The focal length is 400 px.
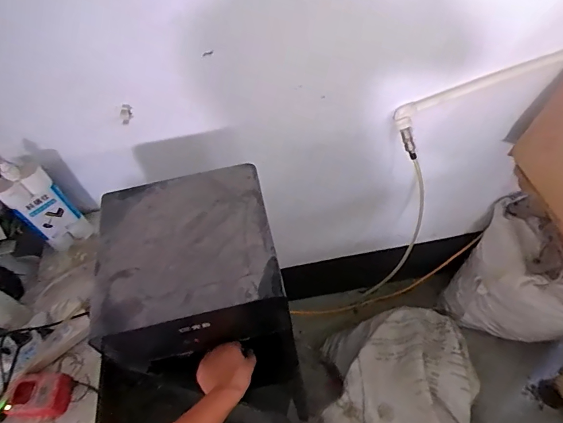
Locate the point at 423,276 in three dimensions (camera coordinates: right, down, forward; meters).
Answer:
(0.567, 0.261, 1.588)

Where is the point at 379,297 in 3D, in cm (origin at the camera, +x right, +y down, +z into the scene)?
(39.7, 35.1, 161.3)

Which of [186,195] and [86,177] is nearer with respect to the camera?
[186,195]

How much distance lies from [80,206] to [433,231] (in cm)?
112.2

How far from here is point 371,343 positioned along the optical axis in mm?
1311

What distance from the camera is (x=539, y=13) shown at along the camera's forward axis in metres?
0.788

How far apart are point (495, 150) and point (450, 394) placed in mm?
757

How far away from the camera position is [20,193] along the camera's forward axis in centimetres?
83.0

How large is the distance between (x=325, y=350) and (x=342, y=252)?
1.375 ft

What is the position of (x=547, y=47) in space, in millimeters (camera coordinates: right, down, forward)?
(563, -347, 842)

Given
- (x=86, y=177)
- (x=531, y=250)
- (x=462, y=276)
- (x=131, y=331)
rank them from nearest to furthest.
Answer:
(x=131, y=331) < (x=86, y=177) < (x=531, y=250) < (x=462, y=276)

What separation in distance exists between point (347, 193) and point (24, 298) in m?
0.852

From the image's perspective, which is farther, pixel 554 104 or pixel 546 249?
pixel 546 249

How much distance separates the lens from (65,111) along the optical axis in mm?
794

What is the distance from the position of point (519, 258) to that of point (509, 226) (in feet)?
0.384

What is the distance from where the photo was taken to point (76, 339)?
79.2 cm

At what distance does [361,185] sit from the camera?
44.36 inches

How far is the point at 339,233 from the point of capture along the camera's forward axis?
1251mm

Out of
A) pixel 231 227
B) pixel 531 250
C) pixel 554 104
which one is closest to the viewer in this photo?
pixel 231 227

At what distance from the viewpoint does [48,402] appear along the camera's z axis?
0.719m

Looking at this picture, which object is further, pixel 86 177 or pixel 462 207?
pixel 462 207

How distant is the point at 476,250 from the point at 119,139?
1.198m

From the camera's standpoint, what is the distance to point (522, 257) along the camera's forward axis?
3.801 ft
